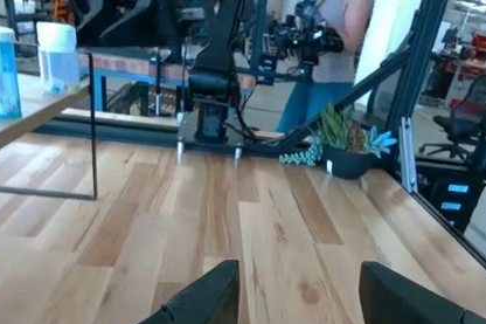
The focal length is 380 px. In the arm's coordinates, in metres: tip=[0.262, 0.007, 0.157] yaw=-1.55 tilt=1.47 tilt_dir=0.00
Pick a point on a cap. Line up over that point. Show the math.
Cap: pixel (55, 34)
Where the gripper would land: below the image
Offset right in the image ≈ -0.229 m
Offset up in the image ≈ 0.317 m
Image right, in the arm's axes = (cos(yaw), sin(yaw)) = (cos(-1.55), sin(-1.55)) = (0.021, -1.000)
Image up, in the arm's axes = (-sin(yaw), cos(yaw)) = (1.000, 0.021)
Move = offset right * image right + offset up * image up = -0.229 * (0.021, -1.000) + 0.317 * (1.000, 0.021) = (0.312, 0.236) m
New position = tip + move = (0.262, 0.007) + (0.312, 0.236) = (0.574, 0.243) m
Length of the move = sqrt(0.312^2 + 0.236^2) = 0.391 m
Lined up before the move (within 0.02 m)? 0.391 >= 0.02, so no
